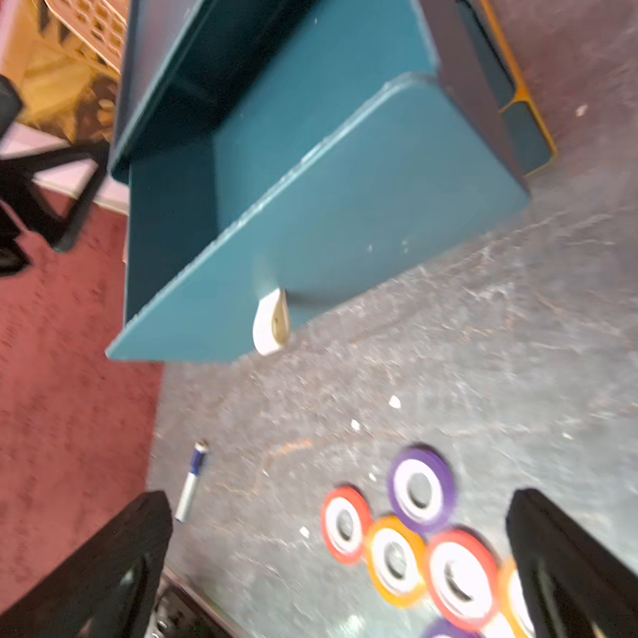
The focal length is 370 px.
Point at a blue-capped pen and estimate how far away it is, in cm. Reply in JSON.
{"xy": [199, 445], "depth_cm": 50.9}
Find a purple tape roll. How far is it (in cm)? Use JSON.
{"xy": [424, 518], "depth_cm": 27.0}
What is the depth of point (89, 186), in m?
0.25
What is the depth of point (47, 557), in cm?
57.8
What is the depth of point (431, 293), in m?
0.31
